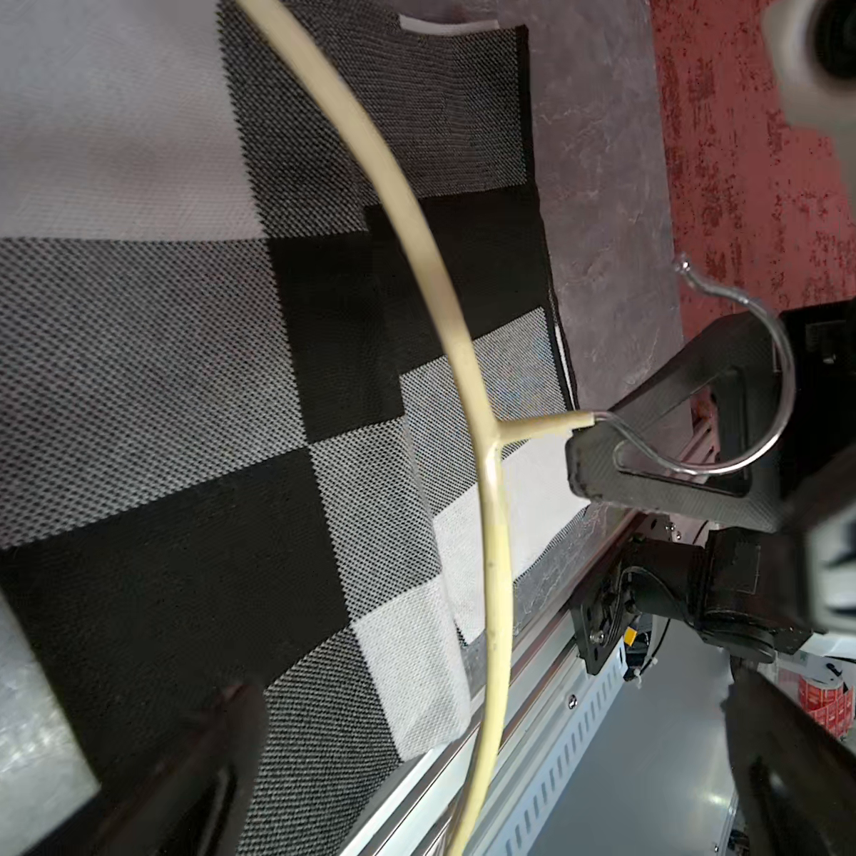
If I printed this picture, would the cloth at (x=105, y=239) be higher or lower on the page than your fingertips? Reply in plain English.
The cloth at (x=105, y=239) is higher in the picture.

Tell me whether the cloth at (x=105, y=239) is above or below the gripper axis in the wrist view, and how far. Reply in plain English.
The cloth at (x=105, y=239) is 6.8cm up.

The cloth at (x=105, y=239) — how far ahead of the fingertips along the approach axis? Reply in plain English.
The cloth at (x=105, y=239) is 9.8cm ahead.

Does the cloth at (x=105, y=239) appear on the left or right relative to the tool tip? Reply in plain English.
Left, that's it.

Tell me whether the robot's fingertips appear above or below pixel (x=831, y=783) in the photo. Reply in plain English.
The robot's fingertips appear above pixel (x=831, y=783) in the photo.

